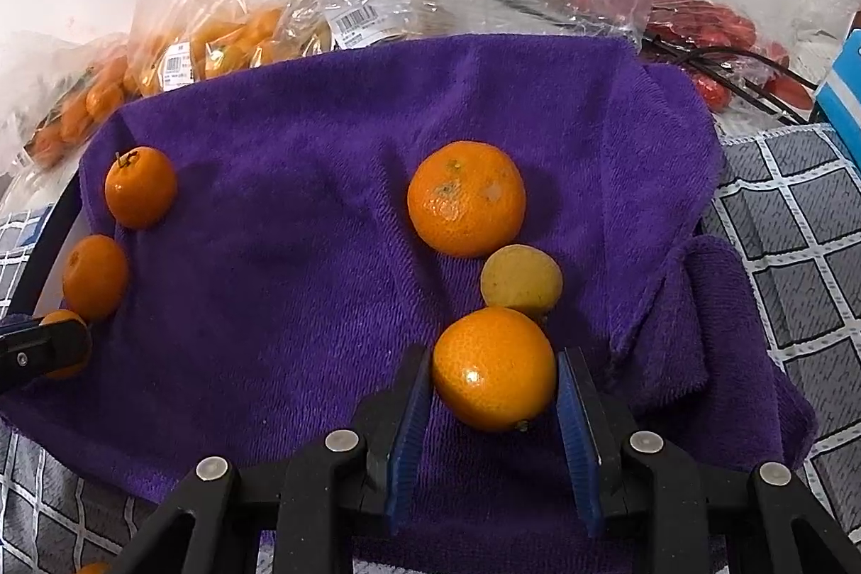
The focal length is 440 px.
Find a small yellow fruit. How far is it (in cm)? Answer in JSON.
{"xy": [523, 279], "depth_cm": 13.3}
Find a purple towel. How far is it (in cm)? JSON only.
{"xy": [282, 289], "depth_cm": 15.5}
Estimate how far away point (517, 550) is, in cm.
8.0
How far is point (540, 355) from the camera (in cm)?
11.0
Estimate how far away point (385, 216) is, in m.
0.162
